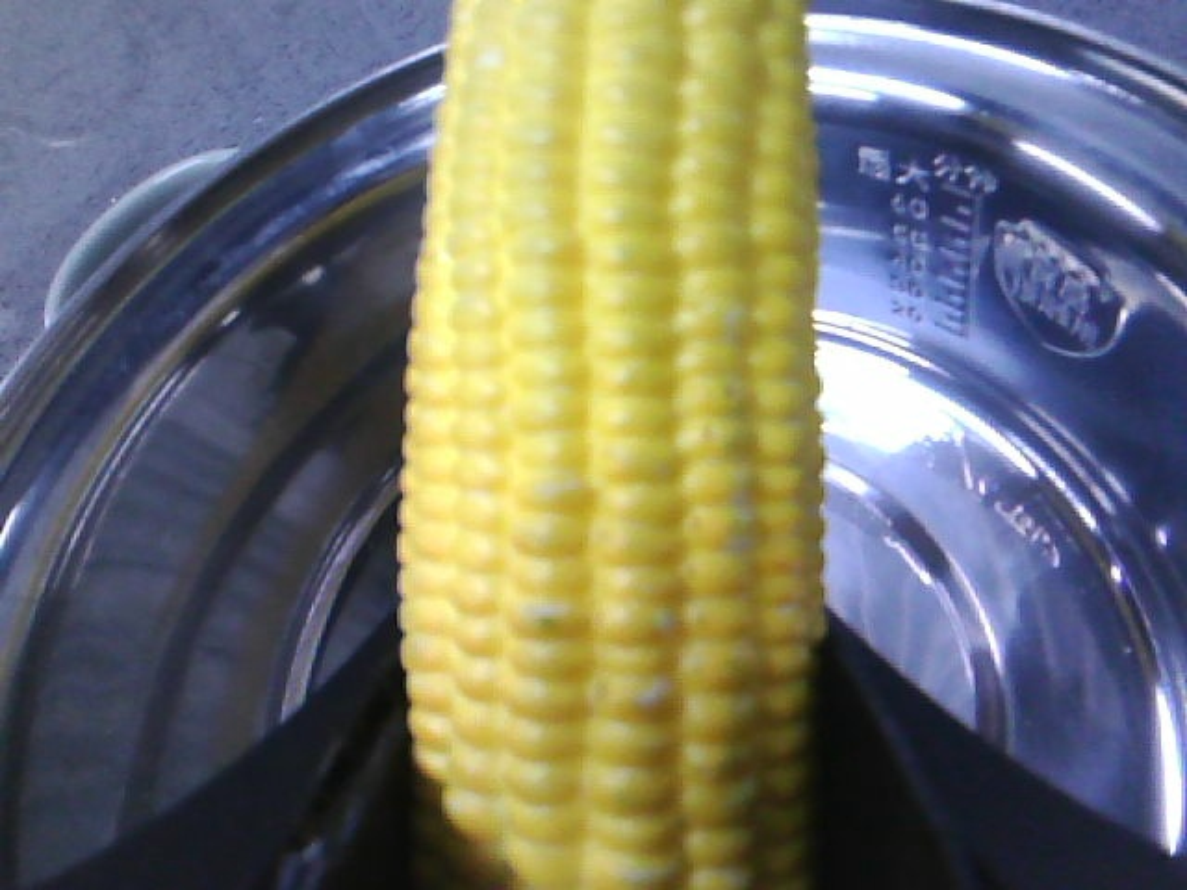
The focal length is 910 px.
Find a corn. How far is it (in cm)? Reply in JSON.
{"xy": [612, 603], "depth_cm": 8.1}
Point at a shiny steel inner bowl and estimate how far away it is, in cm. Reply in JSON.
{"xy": [199, 427], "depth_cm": 19.5}
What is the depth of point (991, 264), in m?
0.18
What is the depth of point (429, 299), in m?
0.09
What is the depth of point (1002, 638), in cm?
19.2
